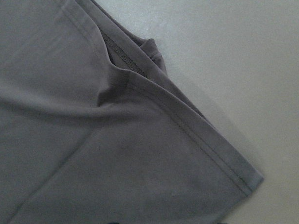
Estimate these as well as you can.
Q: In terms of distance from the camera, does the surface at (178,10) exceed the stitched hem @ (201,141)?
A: yes
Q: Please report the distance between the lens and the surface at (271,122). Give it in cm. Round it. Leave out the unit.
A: 20
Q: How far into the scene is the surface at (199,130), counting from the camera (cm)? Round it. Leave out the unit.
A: 21
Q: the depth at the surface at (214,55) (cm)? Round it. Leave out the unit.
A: 22
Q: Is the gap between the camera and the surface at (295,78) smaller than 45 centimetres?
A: yes
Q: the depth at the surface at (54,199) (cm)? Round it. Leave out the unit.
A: 22
